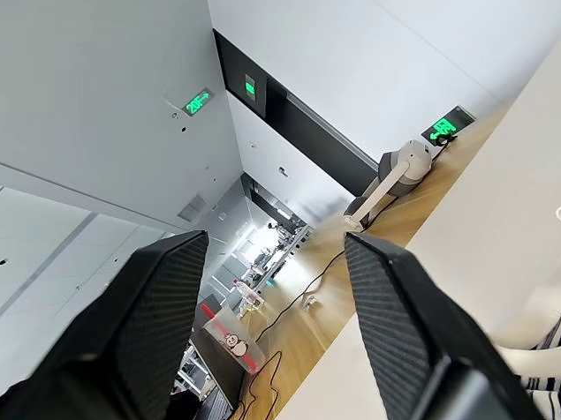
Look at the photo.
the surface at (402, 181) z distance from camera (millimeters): 651
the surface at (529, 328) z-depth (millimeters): 184
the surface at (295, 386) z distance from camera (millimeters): 424
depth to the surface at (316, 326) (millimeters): 534
